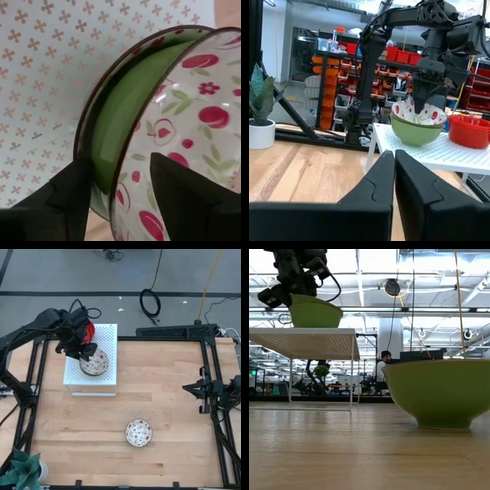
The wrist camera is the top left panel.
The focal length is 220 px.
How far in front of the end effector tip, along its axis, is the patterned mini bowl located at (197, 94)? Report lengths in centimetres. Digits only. 4.3
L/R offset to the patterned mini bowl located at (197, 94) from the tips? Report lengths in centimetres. right by 5.4
